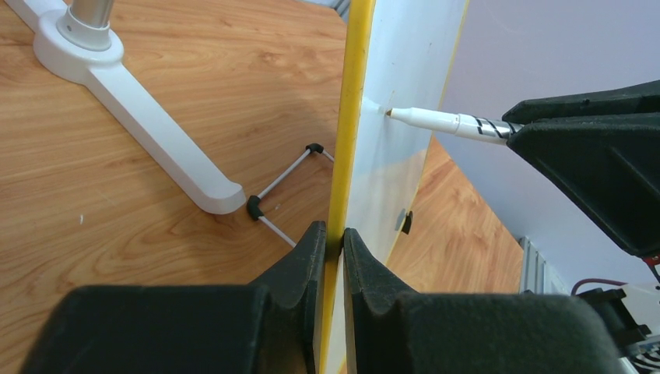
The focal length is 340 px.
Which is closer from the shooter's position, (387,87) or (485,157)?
(387,87)

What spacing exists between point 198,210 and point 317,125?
0.236m

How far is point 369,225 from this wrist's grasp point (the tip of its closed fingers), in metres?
0.041

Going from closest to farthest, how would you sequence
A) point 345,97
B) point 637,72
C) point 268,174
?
point 345,97, point 268,174, point 637,72

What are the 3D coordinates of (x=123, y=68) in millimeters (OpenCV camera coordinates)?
(-182, -104, 285)

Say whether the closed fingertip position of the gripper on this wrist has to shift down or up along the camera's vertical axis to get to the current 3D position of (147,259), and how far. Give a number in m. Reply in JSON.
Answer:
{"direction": "down", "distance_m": 0.030}

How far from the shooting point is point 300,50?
56.1 centimetres

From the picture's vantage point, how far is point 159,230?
0.833ft

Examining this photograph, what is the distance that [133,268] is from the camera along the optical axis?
229 mm

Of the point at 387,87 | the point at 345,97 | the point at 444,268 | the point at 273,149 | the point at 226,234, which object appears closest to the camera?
the point at 345,97

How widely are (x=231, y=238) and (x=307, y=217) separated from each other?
0.096 meters

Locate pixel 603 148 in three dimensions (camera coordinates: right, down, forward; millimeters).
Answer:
(104, -16, 129)

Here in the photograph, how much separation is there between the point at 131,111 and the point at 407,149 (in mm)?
222

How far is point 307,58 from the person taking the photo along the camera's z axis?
0.564 metres

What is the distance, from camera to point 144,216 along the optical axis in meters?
0.252

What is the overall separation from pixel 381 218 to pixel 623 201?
4.80 inches

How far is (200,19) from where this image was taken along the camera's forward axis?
427mm

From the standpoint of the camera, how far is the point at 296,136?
16.84 inches

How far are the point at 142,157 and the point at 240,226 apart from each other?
0.099 m

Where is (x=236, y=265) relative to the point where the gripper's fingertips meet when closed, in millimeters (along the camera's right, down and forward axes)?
(-82, 44, 130)

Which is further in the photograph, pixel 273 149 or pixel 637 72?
pixel 637 72

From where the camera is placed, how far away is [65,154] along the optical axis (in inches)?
9.40

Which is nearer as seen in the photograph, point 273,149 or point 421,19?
point 421,19

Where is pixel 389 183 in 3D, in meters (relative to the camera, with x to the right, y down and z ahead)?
(0.034, -0.004, 0.212)

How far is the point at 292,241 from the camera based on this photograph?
32.4cm

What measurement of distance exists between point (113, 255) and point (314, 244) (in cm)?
18.3

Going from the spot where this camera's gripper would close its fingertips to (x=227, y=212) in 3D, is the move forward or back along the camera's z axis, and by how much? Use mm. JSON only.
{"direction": "forward", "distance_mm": 133}
